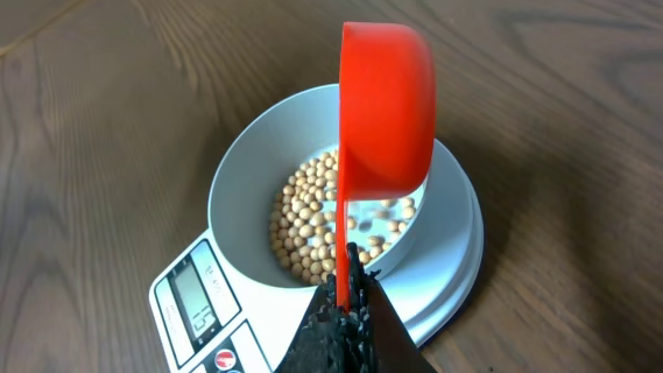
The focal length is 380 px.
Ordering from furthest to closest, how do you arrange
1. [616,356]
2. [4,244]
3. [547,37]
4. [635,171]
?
[4,244] > [547,37] > [635,171] > [616,356]

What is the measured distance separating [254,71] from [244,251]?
0.260 metres

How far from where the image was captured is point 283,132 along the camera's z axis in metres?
0.234

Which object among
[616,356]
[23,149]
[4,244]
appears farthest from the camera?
[23,149]

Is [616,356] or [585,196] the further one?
[585,196]

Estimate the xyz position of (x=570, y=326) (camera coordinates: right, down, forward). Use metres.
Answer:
(0.122, 0.072, 0.191)

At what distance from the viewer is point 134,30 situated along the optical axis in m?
0.571

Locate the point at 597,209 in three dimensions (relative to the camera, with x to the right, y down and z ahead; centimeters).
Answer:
(15.4, 1.3, 21.4)

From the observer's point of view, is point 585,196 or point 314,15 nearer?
point 585,196

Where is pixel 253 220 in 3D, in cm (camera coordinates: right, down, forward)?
(-4.6, 2.0, 22.4)

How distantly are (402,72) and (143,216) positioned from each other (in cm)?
31.4

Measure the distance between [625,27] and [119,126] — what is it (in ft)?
1.637

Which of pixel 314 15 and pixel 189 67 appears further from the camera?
pixel 189 67

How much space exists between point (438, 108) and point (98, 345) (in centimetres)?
31.7

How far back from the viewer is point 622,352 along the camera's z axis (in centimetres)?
17.8

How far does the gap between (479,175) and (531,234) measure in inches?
2.01

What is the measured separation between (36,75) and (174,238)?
50.8cm

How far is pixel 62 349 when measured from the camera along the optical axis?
0.300 meters

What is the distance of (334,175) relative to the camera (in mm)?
235

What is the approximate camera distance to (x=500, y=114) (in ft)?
0.885

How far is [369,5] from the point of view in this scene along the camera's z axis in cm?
39.5

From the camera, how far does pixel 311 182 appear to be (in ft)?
0.773

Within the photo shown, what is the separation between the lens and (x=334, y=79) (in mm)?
352
